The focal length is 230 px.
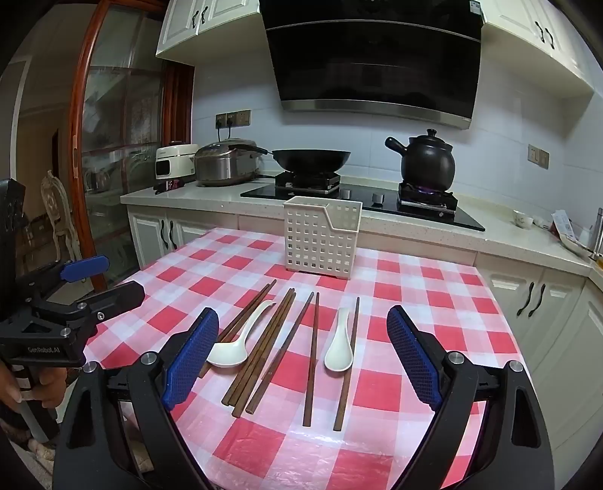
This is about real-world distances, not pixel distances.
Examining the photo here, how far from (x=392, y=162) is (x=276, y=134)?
2.058 ft

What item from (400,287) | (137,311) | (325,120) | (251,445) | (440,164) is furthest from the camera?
(325,120)

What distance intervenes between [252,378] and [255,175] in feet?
3.516

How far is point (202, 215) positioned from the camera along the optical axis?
789 mm

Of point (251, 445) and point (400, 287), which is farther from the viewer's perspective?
point (400, 287)

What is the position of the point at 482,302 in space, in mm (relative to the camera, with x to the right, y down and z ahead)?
(385, 120, 375)

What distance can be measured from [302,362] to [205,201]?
64.4 cm

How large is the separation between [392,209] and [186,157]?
3.556ft

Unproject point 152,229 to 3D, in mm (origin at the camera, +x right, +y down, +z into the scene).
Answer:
(-706, -78, 941)

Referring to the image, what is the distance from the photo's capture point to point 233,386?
22.8cm

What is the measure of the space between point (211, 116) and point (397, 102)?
43.43 inches

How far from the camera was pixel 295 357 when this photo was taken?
0.923 ft

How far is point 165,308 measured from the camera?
1.165 ft

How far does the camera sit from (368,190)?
0.913 metres

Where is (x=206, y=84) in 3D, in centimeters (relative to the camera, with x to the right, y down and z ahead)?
(-62.6, -106.3, 117.9)

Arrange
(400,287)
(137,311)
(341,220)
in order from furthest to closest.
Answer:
(341,220)
(400,287)
(137,311)

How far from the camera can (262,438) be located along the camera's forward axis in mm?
173

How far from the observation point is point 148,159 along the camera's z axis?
4.064ft

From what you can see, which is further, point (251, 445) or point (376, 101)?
point (376, 101)

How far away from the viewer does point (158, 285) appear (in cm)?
41.6

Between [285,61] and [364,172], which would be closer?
[285,61]

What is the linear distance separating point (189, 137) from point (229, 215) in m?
1.027

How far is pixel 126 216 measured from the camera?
1200mm
